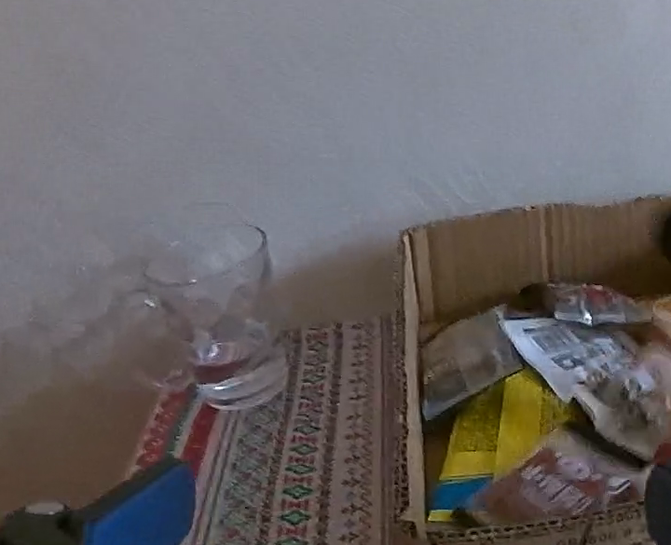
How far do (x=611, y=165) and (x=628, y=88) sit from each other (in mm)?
54

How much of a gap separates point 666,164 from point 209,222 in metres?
0.311

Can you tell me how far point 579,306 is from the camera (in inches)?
14.55

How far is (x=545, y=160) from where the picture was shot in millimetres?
434

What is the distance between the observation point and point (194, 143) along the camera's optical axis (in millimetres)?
445

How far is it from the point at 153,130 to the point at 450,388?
25.5cm

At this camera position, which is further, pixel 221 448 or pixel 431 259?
pixel 431 259

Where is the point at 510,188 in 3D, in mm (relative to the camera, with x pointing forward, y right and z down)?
(443, 113, -55)

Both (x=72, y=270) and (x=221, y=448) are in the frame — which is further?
(x=72, y=270)

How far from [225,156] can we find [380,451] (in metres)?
0.212

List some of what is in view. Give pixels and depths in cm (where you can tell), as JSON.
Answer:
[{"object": "patterned tabletop", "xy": [298, 496], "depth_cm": 34.6}, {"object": "glass", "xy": [228, 328]}]

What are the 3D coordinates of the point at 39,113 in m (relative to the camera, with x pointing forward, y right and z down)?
(0.441, -0.206, -0.109)

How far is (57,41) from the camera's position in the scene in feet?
1.381

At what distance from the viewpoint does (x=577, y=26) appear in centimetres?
39.8

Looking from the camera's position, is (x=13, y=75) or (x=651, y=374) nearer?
(x=651, y=374)

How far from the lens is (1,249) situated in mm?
484

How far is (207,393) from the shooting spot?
435mm

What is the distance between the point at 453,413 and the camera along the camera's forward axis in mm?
343
